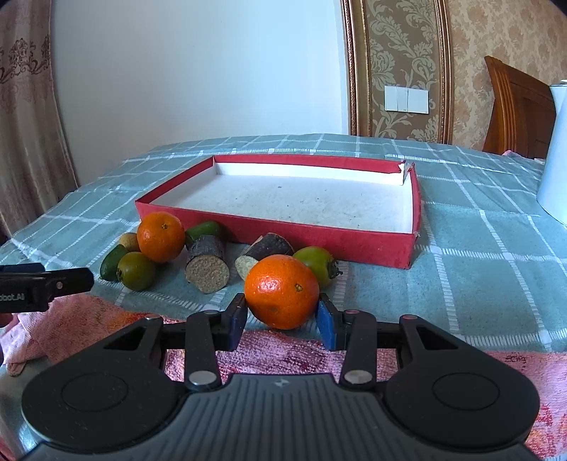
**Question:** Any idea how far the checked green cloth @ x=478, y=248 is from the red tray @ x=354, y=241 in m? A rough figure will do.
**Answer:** 0.14 m

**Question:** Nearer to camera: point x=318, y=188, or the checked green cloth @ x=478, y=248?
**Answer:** the checked green cloth @ x=478, y=248

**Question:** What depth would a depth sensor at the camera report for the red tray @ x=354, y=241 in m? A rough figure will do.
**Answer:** 0.20 m

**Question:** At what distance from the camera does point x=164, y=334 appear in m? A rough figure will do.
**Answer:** 0.08 m

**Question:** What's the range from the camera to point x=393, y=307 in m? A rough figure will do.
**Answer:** 0.17 m

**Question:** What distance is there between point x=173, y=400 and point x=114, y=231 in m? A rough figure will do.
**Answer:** 0.33 m

